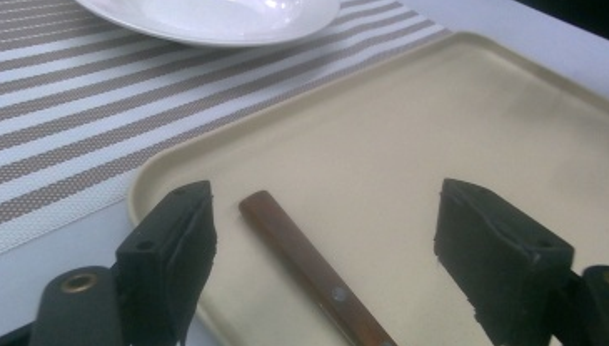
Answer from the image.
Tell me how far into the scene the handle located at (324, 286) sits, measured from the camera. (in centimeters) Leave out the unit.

15.1

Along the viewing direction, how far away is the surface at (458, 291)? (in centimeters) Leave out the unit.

17.4

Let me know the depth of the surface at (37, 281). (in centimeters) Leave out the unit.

13.7

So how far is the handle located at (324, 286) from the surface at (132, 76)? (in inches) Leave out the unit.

7.3

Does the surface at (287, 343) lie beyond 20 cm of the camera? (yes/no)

No.

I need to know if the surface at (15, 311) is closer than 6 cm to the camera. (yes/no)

No.

